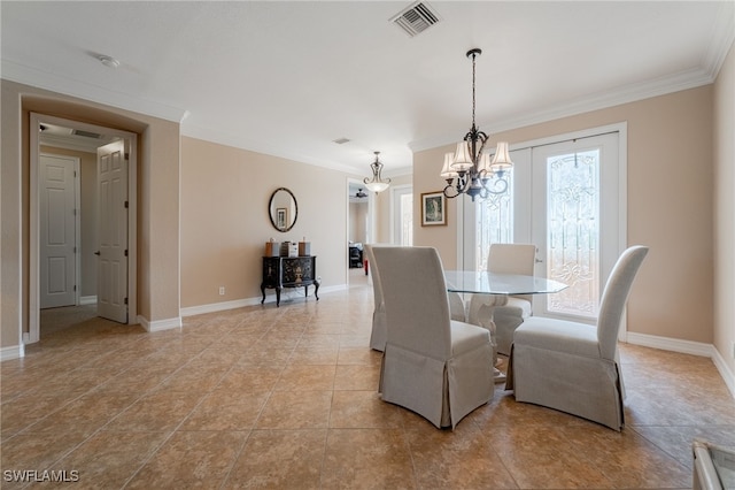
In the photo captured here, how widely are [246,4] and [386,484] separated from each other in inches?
112

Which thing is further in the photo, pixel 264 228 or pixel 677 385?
pixel 264 228

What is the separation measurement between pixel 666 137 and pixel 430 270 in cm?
307

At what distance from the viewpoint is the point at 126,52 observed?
254 cm

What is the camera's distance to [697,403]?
199 centimetres

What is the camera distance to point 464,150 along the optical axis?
8.05 ft

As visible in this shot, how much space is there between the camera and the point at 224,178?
4.59 m

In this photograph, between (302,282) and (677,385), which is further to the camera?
(302,282)

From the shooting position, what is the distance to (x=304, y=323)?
3.91m

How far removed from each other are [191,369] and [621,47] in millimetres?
4362

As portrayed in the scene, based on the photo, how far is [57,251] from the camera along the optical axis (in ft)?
15.6

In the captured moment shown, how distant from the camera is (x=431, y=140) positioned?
15.4ft

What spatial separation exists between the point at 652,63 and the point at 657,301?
2.19 meters

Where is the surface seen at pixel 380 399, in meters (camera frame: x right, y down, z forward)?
(0.09, 1.03, 2.04)

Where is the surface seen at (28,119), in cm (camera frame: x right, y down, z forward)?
(-344, -128, 310)

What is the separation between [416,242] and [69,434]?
432 centimetres

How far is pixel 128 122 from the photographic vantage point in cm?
346

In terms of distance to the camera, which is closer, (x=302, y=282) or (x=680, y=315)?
(x=680, y=315)

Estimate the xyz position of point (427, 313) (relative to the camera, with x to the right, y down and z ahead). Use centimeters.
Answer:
(35, 39, 176)

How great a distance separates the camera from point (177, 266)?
12.1ft

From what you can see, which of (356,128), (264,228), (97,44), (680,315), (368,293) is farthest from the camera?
(368,293)

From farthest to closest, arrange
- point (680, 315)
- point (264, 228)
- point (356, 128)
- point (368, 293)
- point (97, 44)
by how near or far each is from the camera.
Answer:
1. point (368, 293)
2. point (264, 228)
3. point (356, 128)
4. point (680, 315)
5. point (97, 44)

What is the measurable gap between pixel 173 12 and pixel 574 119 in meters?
3.94
